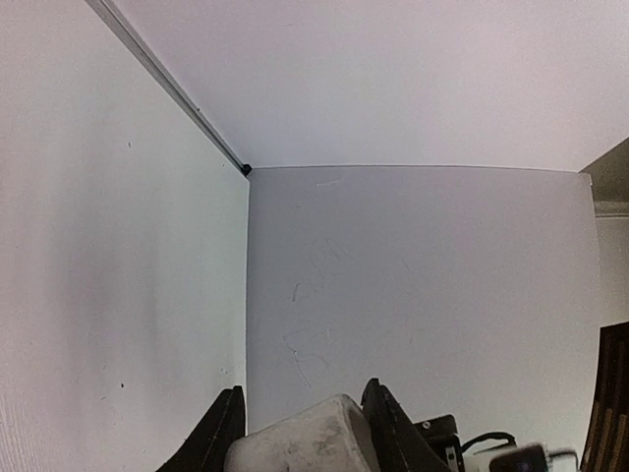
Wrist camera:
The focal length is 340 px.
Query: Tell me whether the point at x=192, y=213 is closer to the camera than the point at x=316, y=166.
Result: Yes.
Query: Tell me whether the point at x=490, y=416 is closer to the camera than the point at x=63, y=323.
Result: No.
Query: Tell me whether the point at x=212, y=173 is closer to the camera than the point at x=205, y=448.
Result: No.
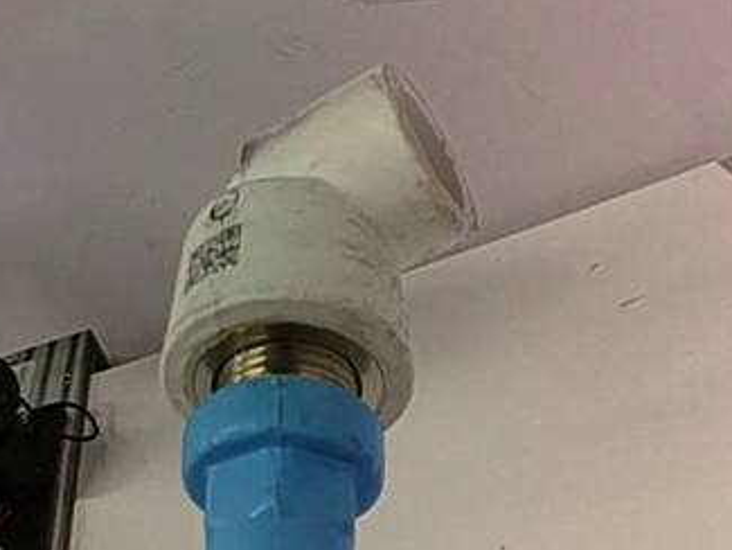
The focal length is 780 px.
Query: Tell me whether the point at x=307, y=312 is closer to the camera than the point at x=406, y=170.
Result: Yes.
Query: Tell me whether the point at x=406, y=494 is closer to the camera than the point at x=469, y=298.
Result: Yes.
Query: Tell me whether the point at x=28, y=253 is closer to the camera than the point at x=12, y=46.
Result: No.
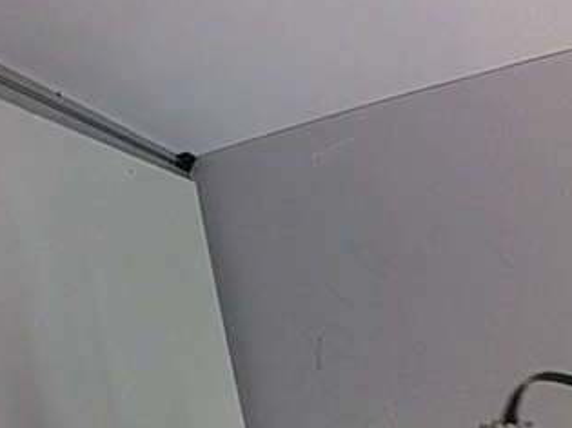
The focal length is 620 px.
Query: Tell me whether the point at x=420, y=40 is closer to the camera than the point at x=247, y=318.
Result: Yes.
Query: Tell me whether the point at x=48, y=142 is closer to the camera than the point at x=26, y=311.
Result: No.
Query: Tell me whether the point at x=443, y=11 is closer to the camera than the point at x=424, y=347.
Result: Yes.
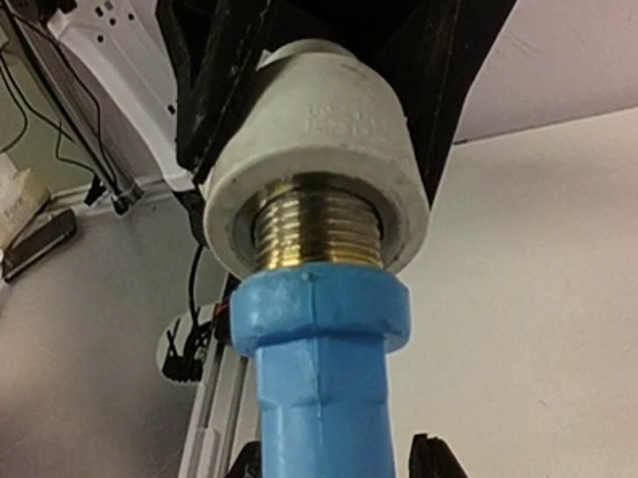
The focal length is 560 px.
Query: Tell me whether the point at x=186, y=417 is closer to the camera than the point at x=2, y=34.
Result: Yes.
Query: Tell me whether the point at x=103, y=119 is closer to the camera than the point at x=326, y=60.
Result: No.
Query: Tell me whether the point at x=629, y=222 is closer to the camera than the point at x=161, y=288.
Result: Yes.
